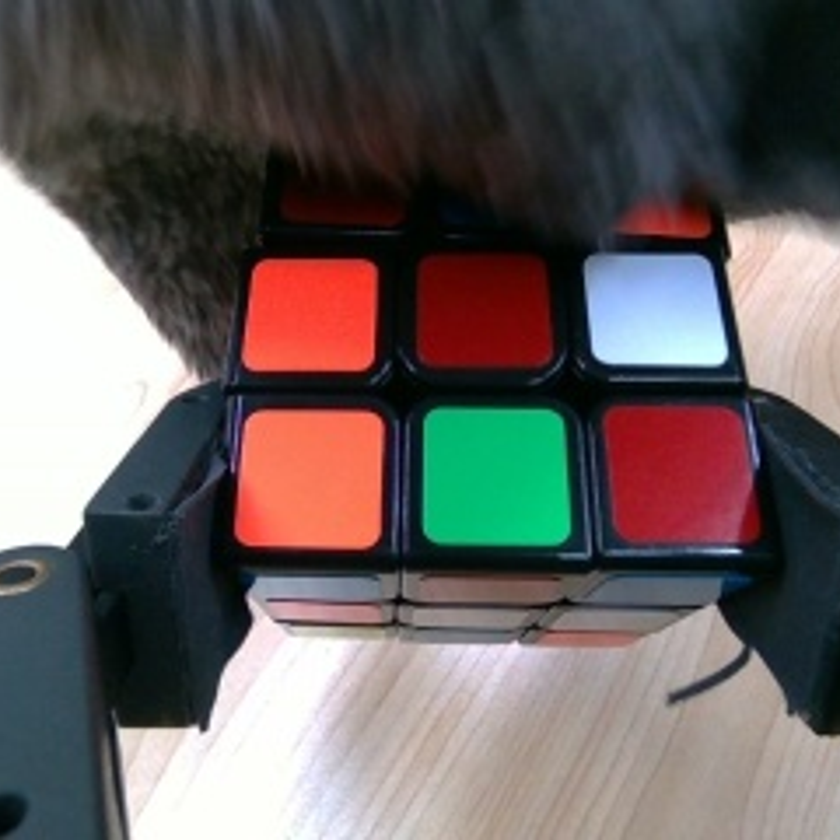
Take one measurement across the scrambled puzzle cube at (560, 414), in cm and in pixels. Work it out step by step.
Actual span ≈ 6.1 cm
Edges: (231, 393), (755, 428)
Apparent span = √((755 − 231)² + (428 − 393)²) = 525 px
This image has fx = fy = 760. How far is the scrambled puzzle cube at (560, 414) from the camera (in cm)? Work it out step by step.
Distance = focal length × actual span ÷ apparent span = 760 × 6.1 ÷ 525 = 8.8 cm
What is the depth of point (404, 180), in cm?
9.5
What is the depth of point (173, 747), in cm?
19.7
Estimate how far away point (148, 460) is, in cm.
8.3
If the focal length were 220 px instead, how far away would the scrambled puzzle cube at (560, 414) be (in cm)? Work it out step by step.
Distance = focal length × actual span ÷ apparent span = 220 × 6.1 ÷ 525 = 2.6 cm
